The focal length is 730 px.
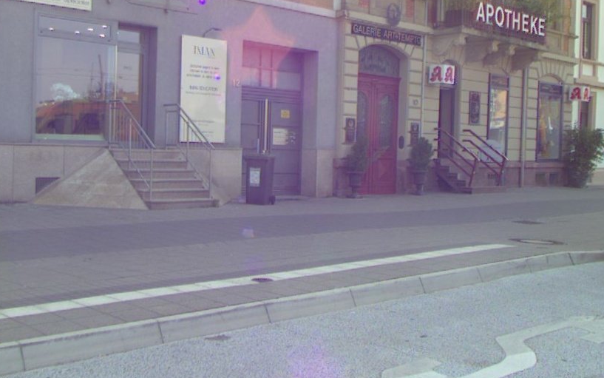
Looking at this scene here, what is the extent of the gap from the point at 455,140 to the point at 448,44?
3.08m

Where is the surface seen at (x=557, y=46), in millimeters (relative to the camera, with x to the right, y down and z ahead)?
(8914, -4845, 26654)

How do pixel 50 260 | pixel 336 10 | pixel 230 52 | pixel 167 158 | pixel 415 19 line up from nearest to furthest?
pixel 50 260, pixel 167 158, pixel 230 52, pixel 336 10, pixel 415 19

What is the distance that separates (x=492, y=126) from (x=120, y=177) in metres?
14.6

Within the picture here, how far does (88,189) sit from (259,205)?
3.38m

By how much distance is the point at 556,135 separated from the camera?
27650 millimetres

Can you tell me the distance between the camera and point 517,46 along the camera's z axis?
81.2ft

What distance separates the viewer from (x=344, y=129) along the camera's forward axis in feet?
62.2

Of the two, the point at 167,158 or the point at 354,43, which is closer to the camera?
the point at 167,158

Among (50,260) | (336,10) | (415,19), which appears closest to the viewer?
(50,260)

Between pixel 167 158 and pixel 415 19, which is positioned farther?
pixel 415 19

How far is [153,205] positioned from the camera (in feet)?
42.5

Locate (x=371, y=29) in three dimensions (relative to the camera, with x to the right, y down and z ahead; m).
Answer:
(1.80, -4.04, 19.40)

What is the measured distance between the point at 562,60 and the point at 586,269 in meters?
20.1

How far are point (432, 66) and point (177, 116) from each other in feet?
29.5

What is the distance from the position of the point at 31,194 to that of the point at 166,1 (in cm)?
493

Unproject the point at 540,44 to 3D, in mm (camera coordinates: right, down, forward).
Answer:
(7566, -4484, 24233)

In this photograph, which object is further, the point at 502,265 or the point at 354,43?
the point at 354,43

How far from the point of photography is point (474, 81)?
23.3 m

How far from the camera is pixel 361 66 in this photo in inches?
778

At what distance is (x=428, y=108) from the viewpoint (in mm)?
21678

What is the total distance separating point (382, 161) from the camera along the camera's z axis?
20.7 metres

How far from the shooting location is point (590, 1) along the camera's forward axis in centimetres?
2967
